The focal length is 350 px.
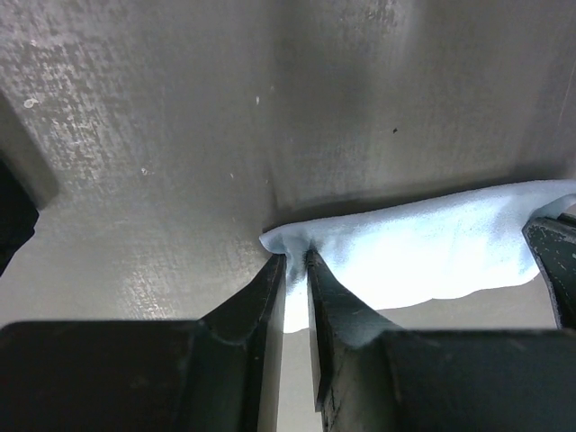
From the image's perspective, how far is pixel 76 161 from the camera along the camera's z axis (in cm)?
11.0

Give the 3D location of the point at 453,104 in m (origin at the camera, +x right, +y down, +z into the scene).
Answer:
(0.054, -0.038, 0.118)

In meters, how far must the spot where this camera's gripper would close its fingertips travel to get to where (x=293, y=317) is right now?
0.04

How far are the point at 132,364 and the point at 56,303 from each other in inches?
5.61

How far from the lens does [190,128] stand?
0.11 m

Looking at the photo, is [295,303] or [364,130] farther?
[295,303]

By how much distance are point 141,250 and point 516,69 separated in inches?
5.77

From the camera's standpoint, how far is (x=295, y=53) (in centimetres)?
10.0

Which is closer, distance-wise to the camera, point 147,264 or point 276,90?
point 276,90

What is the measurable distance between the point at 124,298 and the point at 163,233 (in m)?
0.04

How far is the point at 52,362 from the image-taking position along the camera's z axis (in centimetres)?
3.2

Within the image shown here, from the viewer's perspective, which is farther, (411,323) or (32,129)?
(411,323)

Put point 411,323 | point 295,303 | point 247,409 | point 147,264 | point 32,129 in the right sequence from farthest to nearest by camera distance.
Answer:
point 411,323 > point 295,303 > point 147,264 > point 32,129 > point 247,409

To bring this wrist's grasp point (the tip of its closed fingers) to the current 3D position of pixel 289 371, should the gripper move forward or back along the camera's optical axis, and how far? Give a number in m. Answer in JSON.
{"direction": "forward", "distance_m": 0.058}

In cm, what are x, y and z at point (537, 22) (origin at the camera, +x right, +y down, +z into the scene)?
(7.4, -5.9, 10.6)

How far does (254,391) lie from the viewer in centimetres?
6.0

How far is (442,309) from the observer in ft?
0.64

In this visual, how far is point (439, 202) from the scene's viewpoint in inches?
5.57

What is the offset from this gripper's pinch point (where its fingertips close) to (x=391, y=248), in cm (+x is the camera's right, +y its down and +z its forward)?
(4.2, -0.5, 0.3)

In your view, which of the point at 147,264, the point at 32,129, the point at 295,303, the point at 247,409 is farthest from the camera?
the point at 295,303

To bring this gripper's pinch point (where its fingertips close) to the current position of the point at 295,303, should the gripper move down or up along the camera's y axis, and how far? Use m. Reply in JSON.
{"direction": "down", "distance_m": 0.022}

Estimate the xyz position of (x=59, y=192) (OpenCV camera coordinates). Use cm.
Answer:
(-7.7, -0.8, 11.5)

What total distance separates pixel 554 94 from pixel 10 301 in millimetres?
220

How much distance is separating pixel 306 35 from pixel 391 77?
1.19 inches

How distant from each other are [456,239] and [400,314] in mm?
58

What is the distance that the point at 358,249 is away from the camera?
14.9 cm

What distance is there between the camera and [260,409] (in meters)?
0.07
